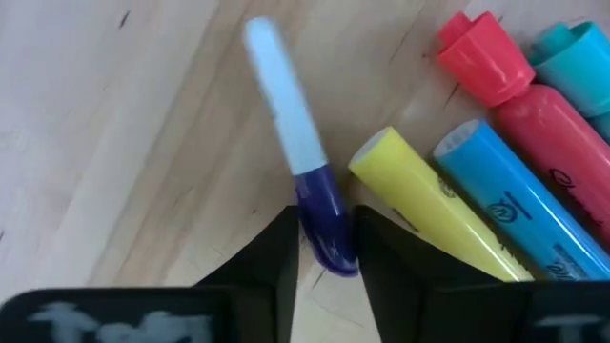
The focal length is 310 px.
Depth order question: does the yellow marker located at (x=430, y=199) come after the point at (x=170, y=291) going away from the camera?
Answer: yes
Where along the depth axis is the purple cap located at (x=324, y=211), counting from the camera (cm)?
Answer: I'd say 8.7 centimetres.
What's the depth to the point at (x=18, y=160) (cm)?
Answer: 10.0 centimetres.
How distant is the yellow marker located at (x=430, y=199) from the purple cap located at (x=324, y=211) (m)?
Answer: roughly 0.028 metres
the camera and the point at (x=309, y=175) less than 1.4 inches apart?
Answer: no
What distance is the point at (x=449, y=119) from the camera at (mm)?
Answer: Roughly 93 millimetres.
